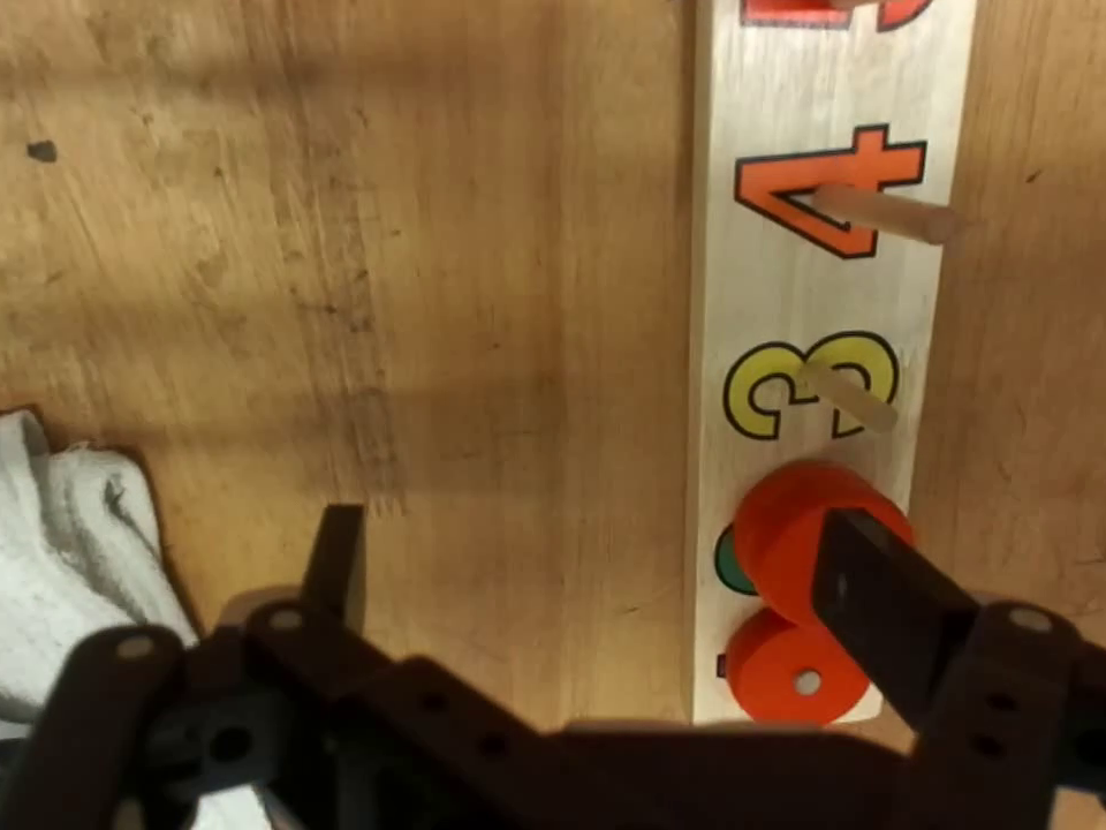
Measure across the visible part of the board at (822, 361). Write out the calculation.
Real size ≈ 5.5 cm
Edges: (691, 358), (927, 364)
Size in the image = √((927 - 691)² + (364 - 358)²) = 236 px
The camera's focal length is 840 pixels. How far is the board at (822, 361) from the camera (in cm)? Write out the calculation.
Depth = focal length · real size / size in the image = 840 · 5.5 / 236 = 19.6 cm
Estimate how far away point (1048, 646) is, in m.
0.109
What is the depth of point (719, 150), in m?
0.182
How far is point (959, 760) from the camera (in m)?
0.081
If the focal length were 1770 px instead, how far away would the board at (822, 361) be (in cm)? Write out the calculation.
Depth = focal length · real size / size in the image = 1770 · 5.5 / 236 = 41.2 cm
